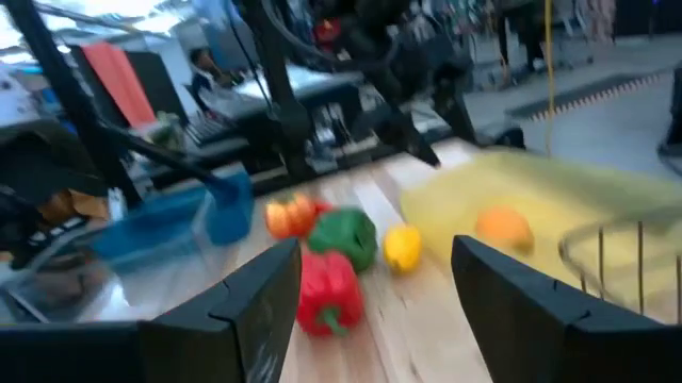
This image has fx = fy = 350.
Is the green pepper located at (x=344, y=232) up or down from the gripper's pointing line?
down
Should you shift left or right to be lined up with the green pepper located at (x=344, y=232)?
left
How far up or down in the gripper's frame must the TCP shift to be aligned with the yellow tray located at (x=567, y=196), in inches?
down by 4.0 in
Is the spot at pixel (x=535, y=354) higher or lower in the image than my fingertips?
lower
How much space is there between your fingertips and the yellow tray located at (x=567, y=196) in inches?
16.9 in
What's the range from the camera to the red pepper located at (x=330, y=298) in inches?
12.8 in
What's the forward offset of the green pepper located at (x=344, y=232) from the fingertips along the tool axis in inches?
10.6 in
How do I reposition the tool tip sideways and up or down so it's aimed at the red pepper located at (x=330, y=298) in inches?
left by 1.0 in and down by 5.9 in
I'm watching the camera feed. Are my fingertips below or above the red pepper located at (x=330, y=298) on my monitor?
above
